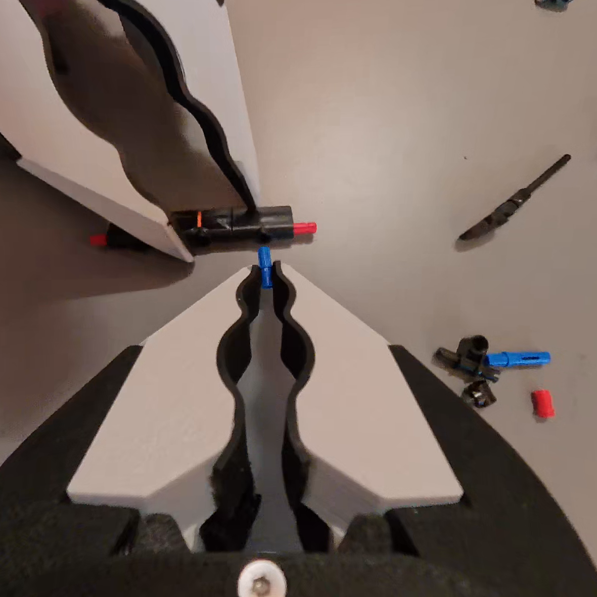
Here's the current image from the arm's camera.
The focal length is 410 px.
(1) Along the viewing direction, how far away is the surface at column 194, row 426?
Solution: 7.3 cm from the camera.
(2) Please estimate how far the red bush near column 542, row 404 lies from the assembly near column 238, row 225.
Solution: It comes to 13.3 cm.
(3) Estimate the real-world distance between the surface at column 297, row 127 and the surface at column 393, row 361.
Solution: approx 12.2 cm
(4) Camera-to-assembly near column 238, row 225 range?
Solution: 15.7 cm from the camera.
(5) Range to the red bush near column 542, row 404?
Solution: Its depth is about 16.0 cm.
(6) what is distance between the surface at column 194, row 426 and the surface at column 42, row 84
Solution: Estimated: 9.8 cm.
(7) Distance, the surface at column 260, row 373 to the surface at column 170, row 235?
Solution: 6.2 cm or so.
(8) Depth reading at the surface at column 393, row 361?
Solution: Looks like 9.2 cm.
